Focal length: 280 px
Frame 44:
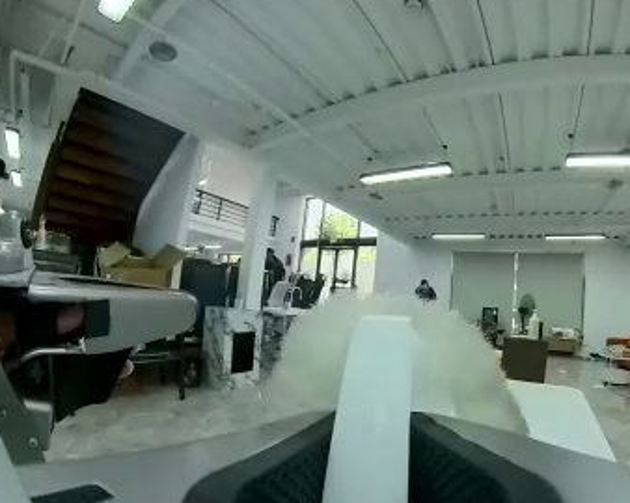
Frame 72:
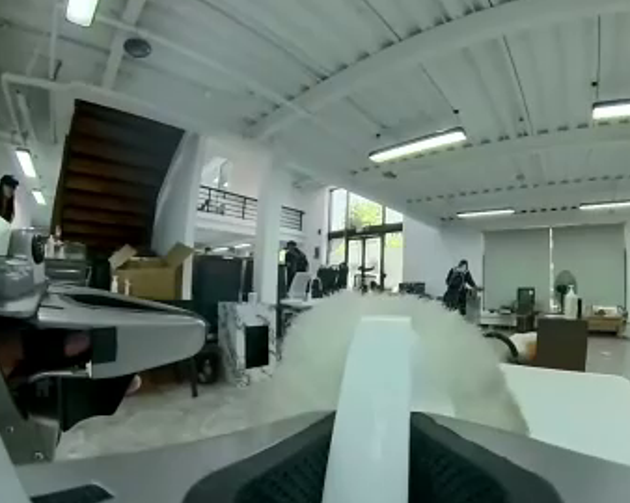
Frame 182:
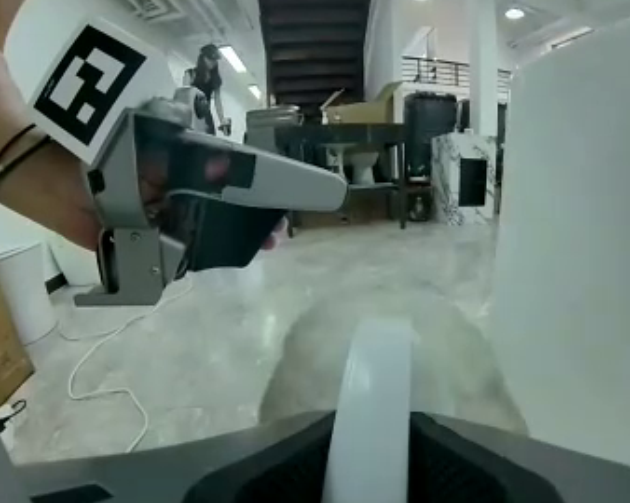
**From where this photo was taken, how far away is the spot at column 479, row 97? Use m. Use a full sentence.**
The camera depth at the spot at column 479, row 97 is 2.35 meters.

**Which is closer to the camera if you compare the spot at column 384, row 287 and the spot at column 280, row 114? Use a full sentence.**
Depth-wise, of the spot at column 384, row 287 and the spot at column 280, row 114, the nearer is the spot at column 384, row 287.

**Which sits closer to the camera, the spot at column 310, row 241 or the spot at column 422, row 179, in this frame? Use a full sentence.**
Comparing the spot at column 310, row 241 with the spot at column 422, row 179, the nearer to the camera is the spot at column 310, row 241.

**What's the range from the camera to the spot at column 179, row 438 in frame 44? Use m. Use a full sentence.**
From where the picture was taken, the spot at column 179, row 438 in frame 44 is about 1.64 meters away.

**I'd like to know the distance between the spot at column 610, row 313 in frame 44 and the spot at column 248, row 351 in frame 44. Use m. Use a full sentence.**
The estimated distance from the spot at column 248, row 351 in frame 44 to the spot at column 610, row 313 in frame 44 is 6.34 meters.

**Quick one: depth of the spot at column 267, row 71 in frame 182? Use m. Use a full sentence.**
The z-distance from the camera to the spot at column 267, row 71 in frame 182 is 3.82 meters.

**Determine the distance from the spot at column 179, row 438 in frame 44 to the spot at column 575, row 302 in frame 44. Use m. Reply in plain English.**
Straight-line distance, the spot at column 179, row 438 in frame 44 to the spot at column 575, row 302 in frame 44: 6.50 meters.

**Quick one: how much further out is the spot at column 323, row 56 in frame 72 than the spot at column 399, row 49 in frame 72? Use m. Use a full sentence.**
Depth-wise, the spot at column 323, row 56 in frame 72 exceeds the spot at column 399, row 49 in frame 72 by 0.34 meters.

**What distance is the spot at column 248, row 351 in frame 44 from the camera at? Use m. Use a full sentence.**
The spot at column 248, row 351 in frame 44 lies at roughly 2.88 meters from the camera.

